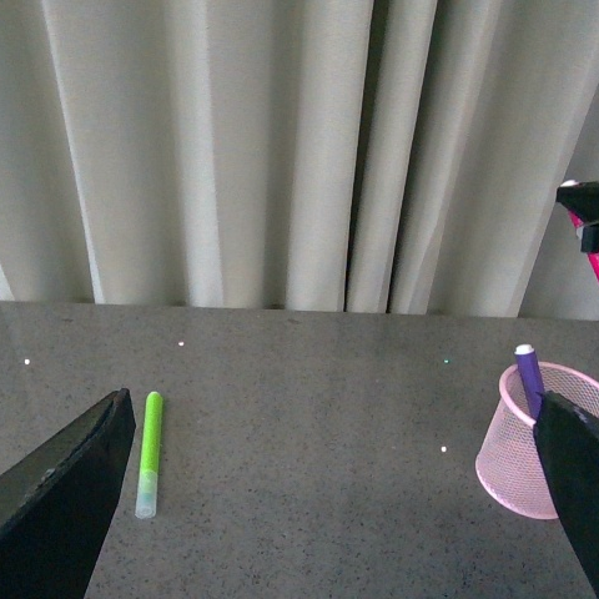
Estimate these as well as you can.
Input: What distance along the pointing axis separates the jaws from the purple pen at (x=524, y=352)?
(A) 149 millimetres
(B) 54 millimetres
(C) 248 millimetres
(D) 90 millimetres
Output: (C)
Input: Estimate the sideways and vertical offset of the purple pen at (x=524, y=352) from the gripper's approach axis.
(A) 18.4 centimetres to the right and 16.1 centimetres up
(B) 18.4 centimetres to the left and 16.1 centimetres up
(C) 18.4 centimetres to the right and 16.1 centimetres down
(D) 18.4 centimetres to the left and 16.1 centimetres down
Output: (C)
